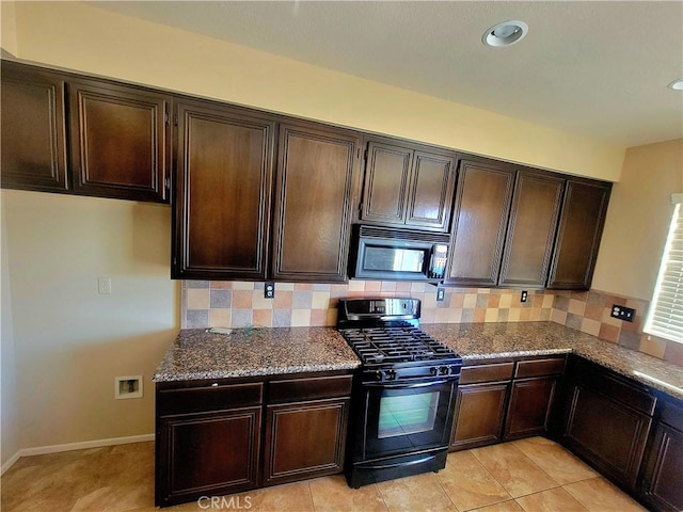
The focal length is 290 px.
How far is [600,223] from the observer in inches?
106

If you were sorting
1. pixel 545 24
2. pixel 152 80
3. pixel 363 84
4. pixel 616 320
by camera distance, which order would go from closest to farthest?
1. pixel 545 24
2. pixel 152 80
3. pixel 363 84
4. pixel 616 320

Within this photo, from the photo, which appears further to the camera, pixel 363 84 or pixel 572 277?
pixel 572 277

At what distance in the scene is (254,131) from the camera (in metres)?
1.71

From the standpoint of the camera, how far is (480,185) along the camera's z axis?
2.26 metres

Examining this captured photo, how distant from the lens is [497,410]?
226 centimetres

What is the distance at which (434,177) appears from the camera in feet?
6.97

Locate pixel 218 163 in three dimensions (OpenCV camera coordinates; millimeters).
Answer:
(-723, -541, 1677)

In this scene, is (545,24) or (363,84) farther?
(363,84)

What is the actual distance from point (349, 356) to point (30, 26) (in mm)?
2311

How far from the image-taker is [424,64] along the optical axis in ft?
5.31

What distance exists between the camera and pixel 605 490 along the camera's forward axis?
202 centimetres

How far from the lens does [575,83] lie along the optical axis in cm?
167

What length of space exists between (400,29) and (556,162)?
1873mm

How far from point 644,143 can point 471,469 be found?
3.05 m

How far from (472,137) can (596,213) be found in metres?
1.59

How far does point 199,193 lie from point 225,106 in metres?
0.53

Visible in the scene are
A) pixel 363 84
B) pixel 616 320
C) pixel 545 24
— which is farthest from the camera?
pixel 616 320

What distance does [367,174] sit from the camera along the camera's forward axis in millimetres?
1957

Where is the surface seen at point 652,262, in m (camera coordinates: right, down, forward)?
(2.56, 0.06, 2.35)

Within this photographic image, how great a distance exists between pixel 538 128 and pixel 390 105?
1344 millimetres

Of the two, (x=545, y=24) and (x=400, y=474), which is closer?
(x=545, y=24)

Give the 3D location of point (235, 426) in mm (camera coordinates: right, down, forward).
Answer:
(-606, 972, 1633)
